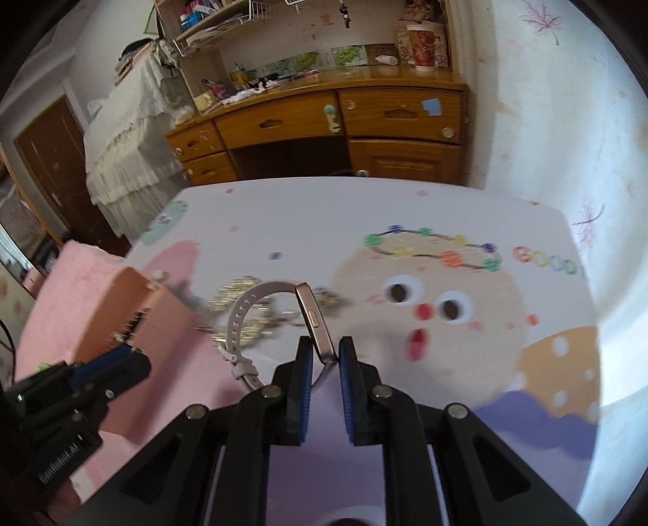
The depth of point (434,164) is 607 mm.
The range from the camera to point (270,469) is 131 mm.
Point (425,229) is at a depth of 227 mm.
